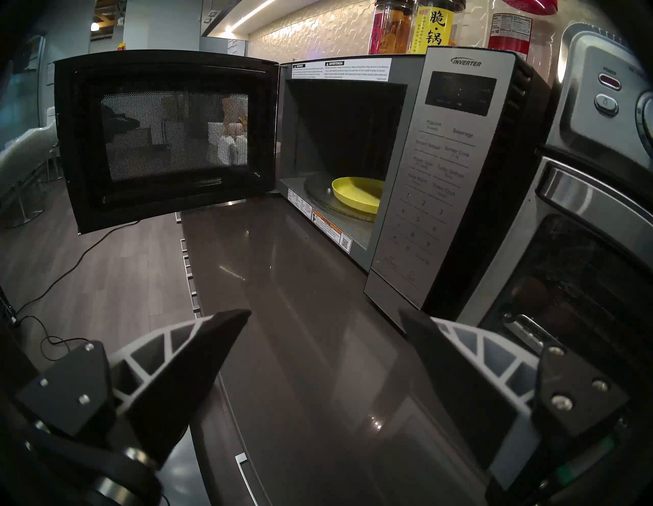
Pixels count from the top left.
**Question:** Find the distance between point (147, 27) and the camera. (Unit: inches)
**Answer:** 126.1

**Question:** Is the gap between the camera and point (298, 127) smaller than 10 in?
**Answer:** No

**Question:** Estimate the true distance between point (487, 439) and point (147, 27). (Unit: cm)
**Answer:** 583.4

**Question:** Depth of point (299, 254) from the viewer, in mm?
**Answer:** 431

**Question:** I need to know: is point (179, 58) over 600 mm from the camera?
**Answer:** No

